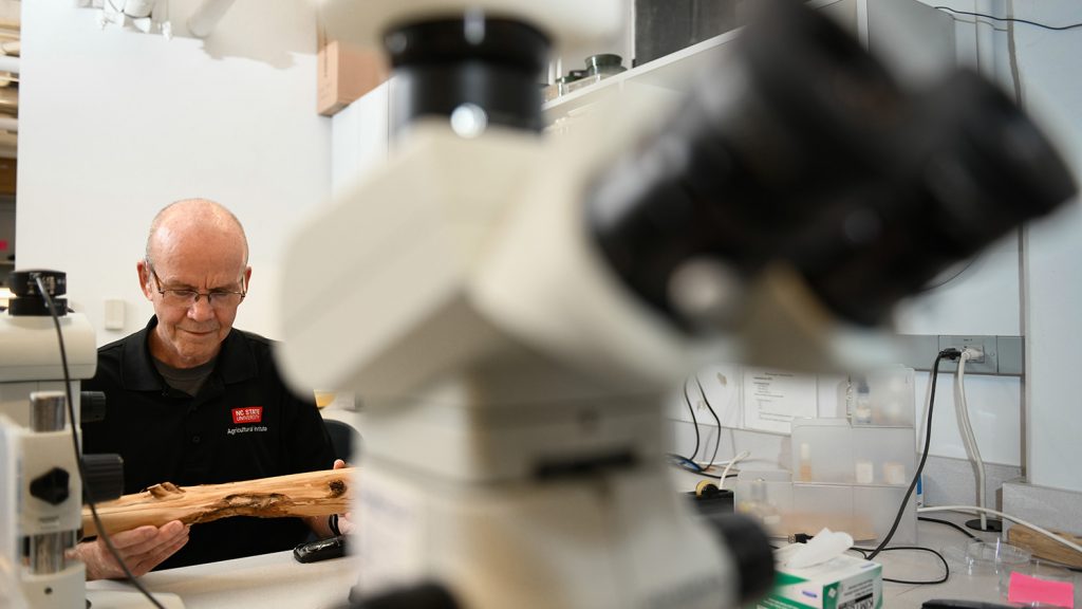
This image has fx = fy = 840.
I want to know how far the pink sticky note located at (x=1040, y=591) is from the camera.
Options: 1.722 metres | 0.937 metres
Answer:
0.937 metres
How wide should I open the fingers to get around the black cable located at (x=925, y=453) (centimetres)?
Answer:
0.7 centimetres.
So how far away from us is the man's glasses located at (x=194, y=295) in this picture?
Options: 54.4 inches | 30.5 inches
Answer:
54.4 inches
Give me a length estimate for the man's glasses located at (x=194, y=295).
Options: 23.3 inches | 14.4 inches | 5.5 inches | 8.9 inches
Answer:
5.5 inches
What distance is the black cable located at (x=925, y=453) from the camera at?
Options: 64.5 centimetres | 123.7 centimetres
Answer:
123.7 centimetres
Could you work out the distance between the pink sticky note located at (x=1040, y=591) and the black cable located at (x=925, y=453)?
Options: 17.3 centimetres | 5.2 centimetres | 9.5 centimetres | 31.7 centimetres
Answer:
31.7 centimetres
